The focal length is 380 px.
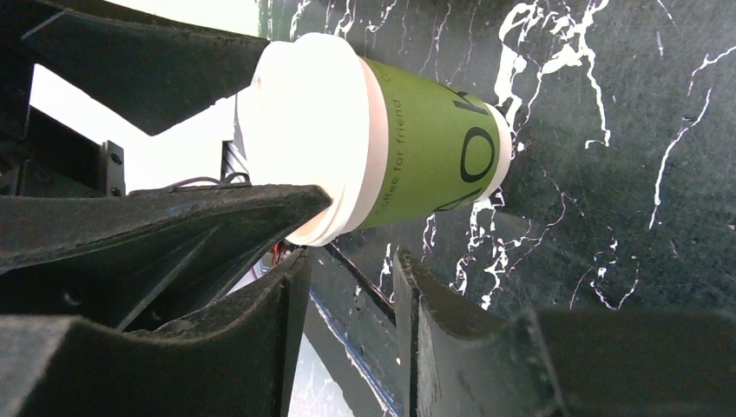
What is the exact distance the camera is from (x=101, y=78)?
0.153 meters

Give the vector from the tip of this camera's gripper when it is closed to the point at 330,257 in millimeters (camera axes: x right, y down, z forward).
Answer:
(-32, 29, 243)

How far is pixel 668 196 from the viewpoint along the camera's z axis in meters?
0.146

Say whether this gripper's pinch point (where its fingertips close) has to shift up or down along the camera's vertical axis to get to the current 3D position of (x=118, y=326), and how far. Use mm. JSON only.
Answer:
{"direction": "down", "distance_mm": 18}

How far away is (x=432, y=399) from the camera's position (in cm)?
6.7

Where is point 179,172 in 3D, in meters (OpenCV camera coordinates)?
(-0.362, -0.076, 0.715)

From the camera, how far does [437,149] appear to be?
0.148 metres

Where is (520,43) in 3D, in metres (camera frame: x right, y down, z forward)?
(0.080, -0.089, 0.198)

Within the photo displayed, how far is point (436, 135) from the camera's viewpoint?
0.483ft

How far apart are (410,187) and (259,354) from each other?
8.8 centimetres

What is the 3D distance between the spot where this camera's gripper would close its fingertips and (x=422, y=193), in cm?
3.9

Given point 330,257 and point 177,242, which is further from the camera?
point 330,257

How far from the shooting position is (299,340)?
12.7cm

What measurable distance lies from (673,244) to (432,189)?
9.6 cm

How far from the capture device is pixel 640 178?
154 millimetres

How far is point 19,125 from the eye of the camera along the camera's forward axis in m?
0.126

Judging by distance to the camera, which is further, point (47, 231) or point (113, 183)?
point (113, 183)

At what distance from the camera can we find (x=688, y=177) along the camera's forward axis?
0.461 feet

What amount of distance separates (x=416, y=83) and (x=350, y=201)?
0.187 ft

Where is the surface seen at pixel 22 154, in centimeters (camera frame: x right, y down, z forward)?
(-12.6, -2.1, 13.5)

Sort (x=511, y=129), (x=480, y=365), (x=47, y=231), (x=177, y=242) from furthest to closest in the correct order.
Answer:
(x=511, y=129)
(x=177, y=242)
(x=47, y=231)
(x=480, y=365)

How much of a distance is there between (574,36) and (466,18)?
0.074 m

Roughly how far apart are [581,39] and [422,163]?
0.102 m

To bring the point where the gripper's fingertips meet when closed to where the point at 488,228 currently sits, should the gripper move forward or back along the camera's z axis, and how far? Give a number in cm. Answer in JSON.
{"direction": "forward", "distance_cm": 7.1}

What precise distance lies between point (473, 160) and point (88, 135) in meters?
0.689

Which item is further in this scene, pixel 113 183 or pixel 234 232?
pixel 113 183

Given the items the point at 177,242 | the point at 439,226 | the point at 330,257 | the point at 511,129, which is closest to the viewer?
the point at 177,242
